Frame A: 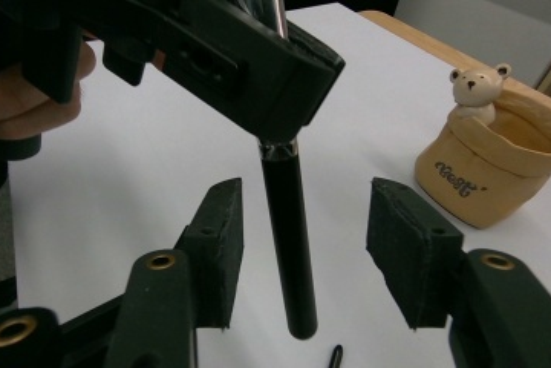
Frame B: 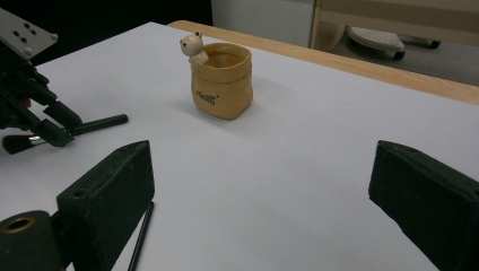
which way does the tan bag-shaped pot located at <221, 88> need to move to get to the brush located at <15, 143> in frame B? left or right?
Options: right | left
left
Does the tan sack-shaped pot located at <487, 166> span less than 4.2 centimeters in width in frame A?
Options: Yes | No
No
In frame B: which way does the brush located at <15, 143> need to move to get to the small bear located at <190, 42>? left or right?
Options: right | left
right
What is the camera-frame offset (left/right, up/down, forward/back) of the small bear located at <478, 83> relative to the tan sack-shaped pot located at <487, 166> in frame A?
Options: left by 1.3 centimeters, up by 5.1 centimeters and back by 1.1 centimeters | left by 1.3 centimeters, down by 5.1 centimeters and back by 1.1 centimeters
left by 1.3 centimeters, up by 5.1 centimeters and back by 1.1 centimeters
